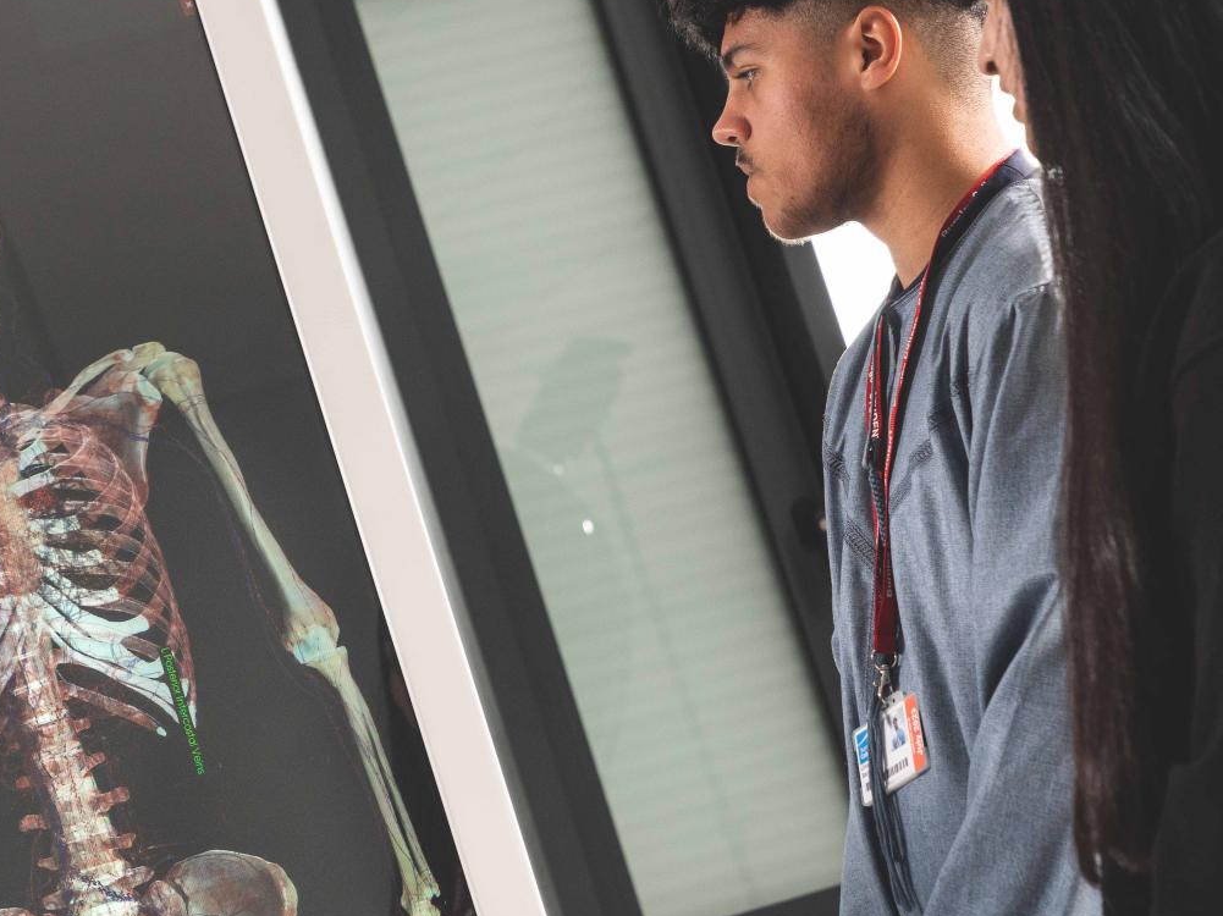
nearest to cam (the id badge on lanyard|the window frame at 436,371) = id badge on lanyard
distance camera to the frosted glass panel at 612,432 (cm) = 327
